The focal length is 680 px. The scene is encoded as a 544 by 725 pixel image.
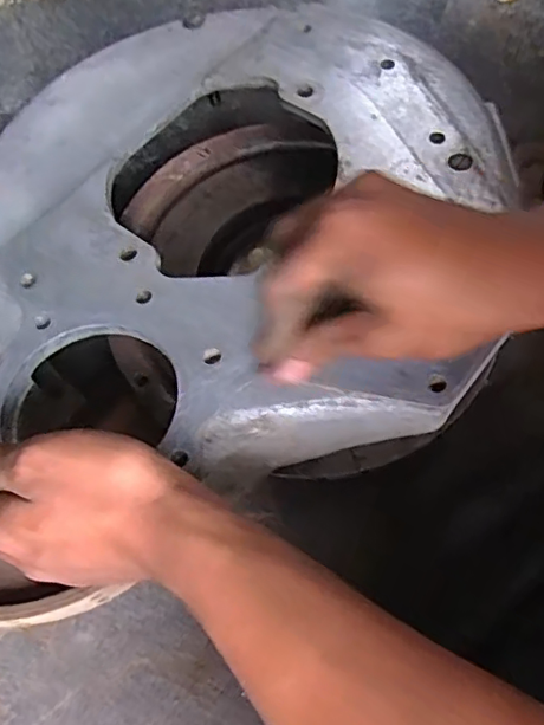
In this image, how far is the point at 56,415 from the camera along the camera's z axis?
0.422 metres

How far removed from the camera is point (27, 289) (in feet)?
1.337

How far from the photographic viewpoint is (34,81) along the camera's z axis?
2.003 feet

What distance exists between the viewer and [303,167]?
51.0cm

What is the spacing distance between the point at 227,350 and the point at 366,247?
0.110m

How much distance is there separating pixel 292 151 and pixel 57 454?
0.311 metres

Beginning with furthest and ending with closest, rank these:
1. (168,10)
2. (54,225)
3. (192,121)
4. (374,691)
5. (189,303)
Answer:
1. (168,10)
2. (192,121)
3. (54,225)
4. (189,303)
5. (374,691)

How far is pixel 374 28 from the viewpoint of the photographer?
0.479m

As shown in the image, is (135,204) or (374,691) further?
(135,204)

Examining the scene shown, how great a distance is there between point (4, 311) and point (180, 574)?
8.29 inches

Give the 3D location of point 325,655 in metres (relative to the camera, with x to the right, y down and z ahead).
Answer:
(0.018, 0.100, 0.231)

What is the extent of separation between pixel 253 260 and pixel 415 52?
7.09 inches

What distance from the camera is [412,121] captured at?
43.3 centimetres

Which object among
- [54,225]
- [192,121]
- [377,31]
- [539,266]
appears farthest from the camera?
[192,121]

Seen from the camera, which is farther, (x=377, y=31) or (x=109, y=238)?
(x=377, y=31)

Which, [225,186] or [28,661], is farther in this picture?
[225,186]

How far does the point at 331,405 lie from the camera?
13.78 inches

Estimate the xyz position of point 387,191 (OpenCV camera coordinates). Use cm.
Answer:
(5.2, -7.7, 30.7)

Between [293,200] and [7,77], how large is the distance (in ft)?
0.970

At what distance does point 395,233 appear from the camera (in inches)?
11.31

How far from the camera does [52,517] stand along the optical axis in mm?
287

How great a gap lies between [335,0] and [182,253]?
1.119 ft

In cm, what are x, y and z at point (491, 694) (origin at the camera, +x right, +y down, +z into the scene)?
(7.3, 11.0, 22.1)
